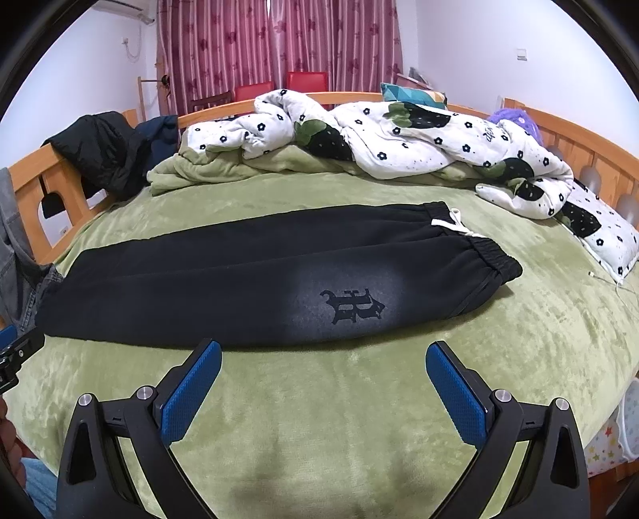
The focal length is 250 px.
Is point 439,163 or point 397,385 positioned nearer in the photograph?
point 397,385

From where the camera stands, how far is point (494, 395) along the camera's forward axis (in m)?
0.064

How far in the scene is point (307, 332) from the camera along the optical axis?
0.859 ft

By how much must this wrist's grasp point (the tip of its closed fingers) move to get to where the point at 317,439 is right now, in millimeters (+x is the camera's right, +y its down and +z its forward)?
(-7, 119, 62)

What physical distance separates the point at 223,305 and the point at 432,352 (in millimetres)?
264

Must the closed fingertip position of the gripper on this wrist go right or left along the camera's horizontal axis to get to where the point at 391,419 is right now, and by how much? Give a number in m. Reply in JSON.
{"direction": "right", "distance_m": 0.065}

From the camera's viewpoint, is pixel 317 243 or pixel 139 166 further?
pixel 139 166

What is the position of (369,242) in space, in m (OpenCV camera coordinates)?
(0.077, -0.049, 0.409)

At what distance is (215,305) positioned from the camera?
0.296 meters

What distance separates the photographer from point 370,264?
0.336 meters

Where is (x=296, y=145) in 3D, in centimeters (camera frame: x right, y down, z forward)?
(-8.4, -39.8, 70.1)

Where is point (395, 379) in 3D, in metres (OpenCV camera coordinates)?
(0.076, 0.114, 0.237)

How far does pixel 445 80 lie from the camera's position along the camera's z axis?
55.87 inches

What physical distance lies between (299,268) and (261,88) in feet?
7.246

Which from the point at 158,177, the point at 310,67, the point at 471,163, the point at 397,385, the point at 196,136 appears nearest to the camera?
the point at 397,385

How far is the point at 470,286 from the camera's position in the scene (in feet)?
0.954

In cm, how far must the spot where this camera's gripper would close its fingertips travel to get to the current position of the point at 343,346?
15.4

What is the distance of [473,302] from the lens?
0.906 ft

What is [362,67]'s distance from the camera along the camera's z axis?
1.747 meters

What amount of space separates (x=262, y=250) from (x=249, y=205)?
21.7 cm

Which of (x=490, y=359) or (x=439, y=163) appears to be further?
(x=439, y=163)

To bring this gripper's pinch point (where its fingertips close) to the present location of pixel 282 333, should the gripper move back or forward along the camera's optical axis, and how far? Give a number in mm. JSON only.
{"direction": "forward", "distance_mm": 135}

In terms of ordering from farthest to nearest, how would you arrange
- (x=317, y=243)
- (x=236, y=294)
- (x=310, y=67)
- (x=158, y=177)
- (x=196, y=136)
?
(x=310, y=67) > (x=196, y=136) > (x=158, y=177) > (x=317, y=243) > (x=236, y=294)

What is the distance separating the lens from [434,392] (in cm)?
21.8

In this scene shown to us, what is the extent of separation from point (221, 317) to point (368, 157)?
1.873ft

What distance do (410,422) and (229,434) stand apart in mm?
177

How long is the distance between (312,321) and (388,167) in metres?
0.527
